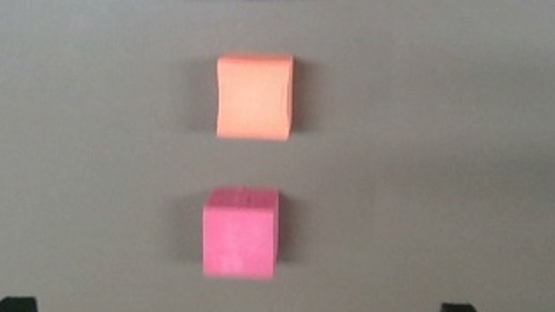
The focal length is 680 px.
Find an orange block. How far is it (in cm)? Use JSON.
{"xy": [254, 81], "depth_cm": 55.7}
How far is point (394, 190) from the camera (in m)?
0.615
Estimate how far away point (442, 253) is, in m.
0.619
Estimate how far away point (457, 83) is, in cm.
60.0
